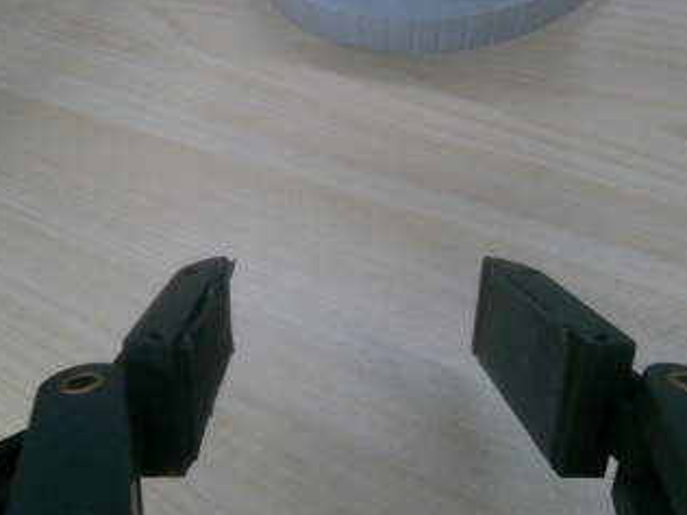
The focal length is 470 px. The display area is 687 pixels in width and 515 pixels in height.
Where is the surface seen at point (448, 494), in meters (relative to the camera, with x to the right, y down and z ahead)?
(0.025, 0.058, 0.117)

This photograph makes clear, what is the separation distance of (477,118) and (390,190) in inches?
1.71

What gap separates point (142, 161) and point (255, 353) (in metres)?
0.093

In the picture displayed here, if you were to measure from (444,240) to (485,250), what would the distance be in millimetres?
13

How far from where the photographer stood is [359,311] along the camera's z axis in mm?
141

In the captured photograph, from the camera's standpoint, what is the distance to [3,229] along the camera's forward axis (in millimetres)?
169

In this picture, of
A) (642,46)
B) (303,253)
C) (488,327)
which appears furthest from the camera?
(642,46)

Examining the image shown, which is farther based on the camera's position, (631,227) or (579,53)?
(579,53)

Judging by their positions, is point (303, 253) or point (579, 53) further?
point (579, 53)

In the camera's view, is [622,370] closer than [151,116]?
Yes

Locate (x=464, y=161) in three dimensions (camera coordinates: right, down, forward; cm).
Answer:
(4.1, -3.3, 16.4)

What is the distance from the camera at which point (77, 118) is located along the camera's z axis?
194 mm

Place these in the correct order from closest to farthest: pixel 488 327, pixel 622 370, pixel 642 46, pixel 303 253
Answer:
pixel 622 370 → pixel 488 327 → pixel 303 253 → pixel 642 46

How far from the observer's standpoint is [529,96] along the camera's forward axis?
0.575 ft

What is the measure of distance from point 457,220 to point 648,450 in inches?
3.82

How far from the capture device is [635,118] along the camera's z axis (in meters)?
0.166

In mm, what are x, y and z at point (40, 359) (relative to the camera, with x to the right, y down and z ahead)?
(-96, 33, 143)

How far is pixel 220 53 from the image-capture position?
0.673ft

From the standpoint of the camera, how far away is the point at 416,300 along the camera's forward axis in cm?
14.1

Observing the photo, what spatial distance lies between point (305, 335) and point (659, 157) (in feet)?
0.413

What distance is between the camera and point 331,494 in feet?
0.389

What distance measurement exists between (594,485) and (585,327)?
0.183ft

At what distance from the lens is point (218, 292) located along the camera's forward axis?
8.5cm
